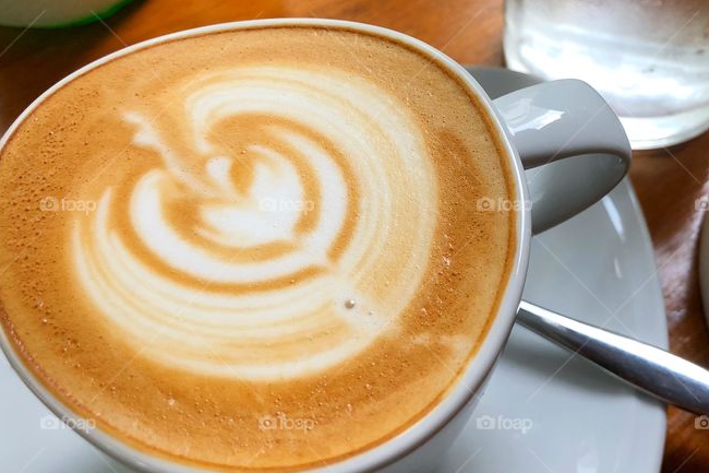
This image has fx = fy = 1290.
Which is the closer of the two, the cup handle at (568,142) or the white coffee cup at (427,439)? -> the white coffee cup
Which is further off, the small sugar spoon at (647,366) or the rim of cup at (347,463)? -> the small sugar spoon
